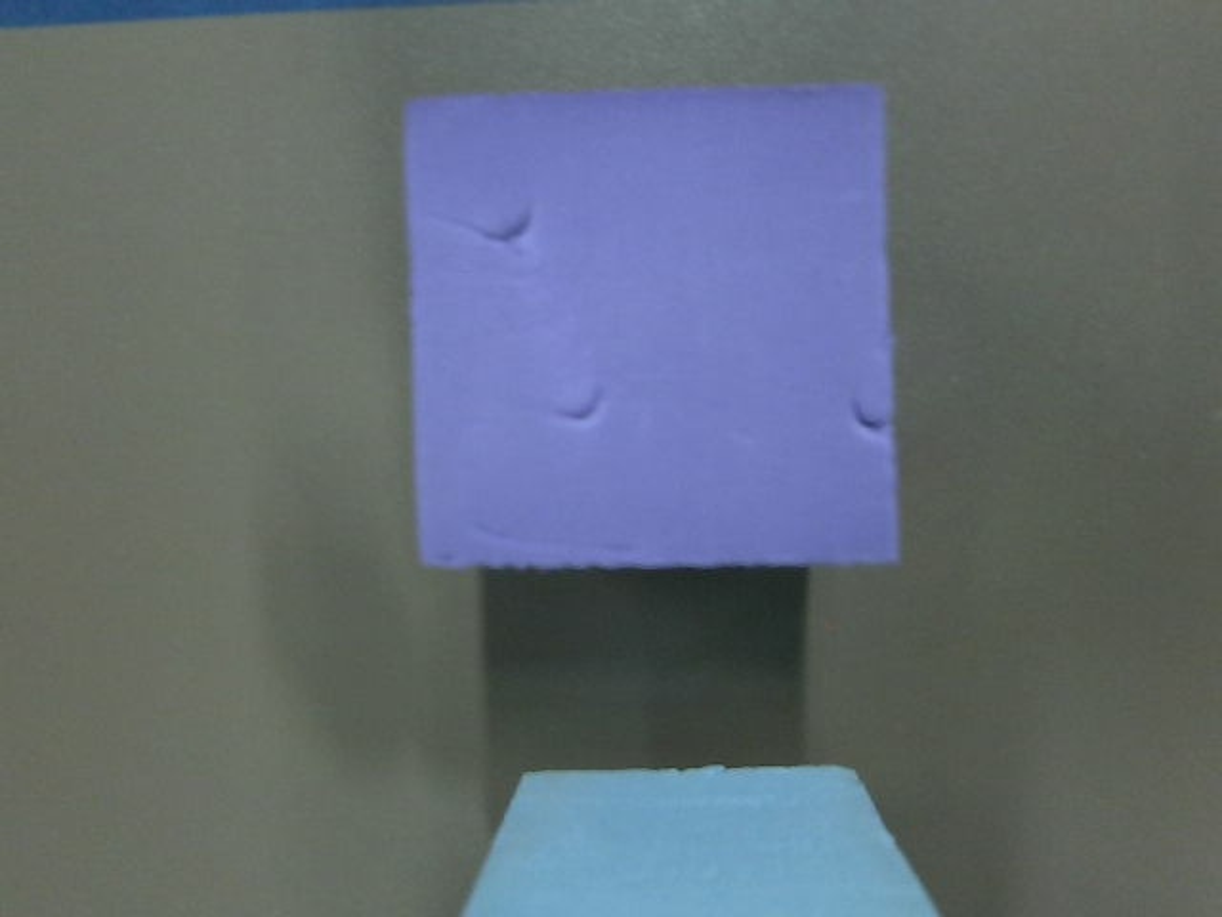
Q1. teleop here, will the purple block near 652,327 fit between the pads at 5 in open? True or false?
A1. true

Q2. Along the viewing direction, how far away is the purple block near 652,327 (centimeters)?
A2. Around 11.1 cm.

